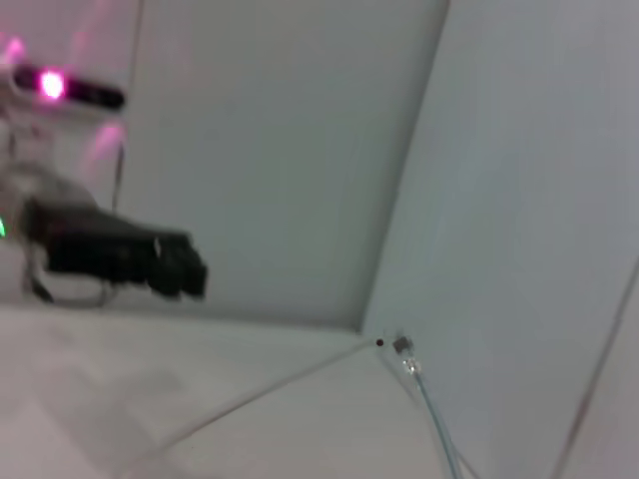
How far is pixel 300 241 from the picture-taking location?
0.853 meters

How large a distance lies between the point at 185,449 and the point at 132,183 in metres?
0.333

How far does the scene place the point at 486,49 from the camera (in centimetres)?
70.2

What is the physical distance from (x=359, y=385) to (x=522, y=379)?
251mm

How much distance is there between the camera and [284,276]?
0.864 metres

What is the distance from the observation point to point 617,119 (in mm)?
519

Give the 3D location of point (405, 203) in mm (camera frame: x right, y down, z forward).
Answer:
(110, -53, 838)

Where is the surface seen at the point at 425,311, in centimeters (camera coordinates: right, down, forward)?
(12.6, 8.9, 76.4)

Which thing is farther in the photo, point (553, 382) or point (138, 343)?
point (138, 343)

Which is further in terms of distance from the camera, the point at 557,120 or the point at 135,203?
the point at 135,203

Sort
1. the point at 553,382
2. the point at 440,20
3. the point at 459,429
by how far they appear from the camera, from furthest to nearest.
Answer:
1. the point at 440,20
2. the point at 459,429
3. the point at 553,382

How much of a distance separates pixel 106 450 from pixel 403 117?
551 millimetres

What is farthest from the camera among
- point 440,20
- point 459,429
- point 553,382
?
point 440,20

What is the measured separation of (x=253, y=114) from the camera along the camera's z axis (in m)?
0.763

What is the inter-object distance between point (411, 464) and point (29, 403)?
39.0 cm

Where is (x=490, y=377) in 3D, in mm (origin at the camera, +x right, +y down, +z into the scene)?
(172, 143, 637)

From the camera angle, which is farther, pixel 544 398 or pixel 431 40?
pixel 431 40

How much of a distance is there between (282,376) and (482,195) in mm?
330

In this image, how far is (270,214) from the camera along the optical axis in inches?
32.32

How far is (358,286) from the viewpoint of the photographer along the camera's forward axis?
913 mm

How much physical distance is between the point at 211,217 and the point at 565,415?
481 mm

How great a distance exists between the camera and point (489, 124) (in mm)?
682

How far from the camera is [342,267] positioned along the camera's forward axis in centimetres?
89.2
